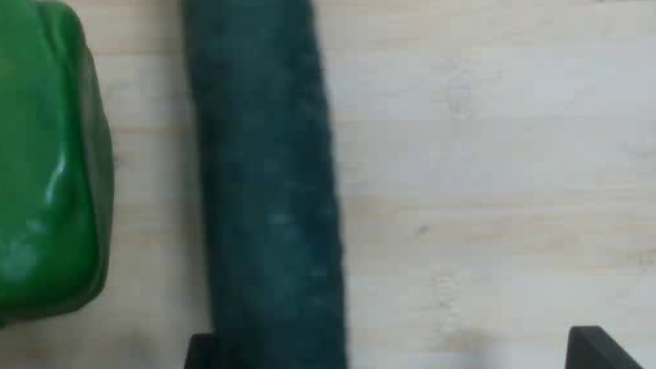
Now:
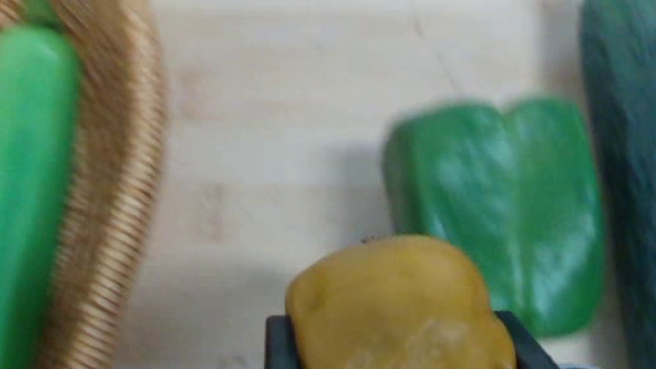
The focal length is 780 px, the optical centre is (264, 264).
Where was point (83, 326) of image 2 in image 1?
out of view
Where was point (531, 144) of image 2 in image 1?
out of view
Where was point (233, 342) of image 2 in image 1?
out of view
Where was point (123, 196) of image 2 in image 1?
out of view
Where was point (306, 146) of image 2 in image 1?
out of view
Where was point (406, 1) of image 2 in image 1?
out of view
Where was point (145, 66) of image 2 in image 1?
out of view
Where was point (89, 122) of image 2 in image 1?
out of view
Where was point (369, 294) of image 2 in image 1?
out of view
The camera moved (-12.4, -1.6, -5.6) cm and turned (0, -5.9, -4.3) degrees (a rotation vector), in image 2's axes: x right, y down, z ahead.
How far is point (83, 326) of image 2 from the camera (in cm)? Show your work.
Match in image 1: out of view, so can't triangulate
Depth by eye ≈ 23.2 cm
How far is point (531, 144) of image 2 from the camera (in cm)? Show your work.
Match in image 1: out of view, so can't triangulate
Depth by eye ≈ 23.8 cm
